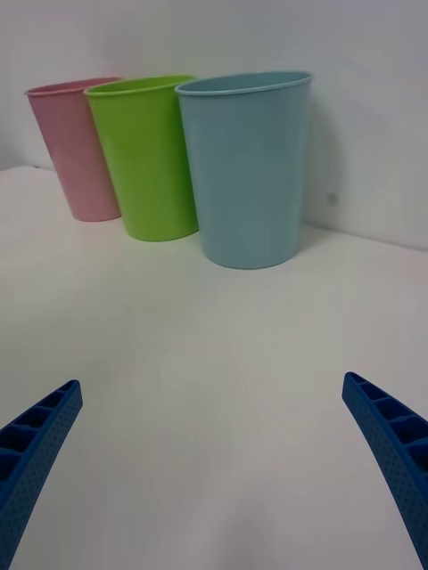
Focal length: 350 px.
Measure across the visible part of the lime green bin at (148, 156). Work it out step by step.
Actual size ≈ 26.7 cm
Edge pixels: (139, 79), (154, 241)
Size in pixels = √((154 − 139)² + (241 − 79)²) = 163 px
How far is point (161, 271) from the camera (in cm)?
50.2
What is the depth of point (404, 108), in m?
0.414
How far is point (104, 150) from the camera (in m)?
0.517
